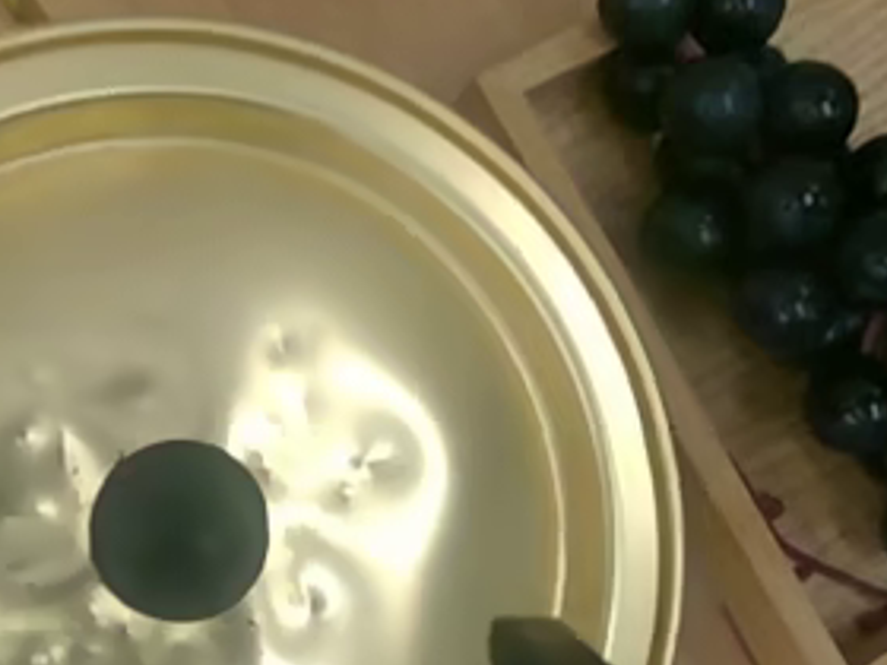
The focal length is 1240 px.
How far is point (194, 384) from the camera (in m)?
0.198
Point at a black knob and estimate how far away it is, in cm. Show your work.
Location: (175, 527)
Endpoints: (177, 438), (177, 622)
Size in the image = 622 - 438 = 184 px
Physical size ≈ 2.5 cm
Distance from the camera = focal length · physical size / size in the image = 1240 · 2.5 / 184 = 16.8 cm
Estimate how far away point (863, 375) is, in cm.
25.7
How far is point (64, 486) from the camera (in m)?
0.190
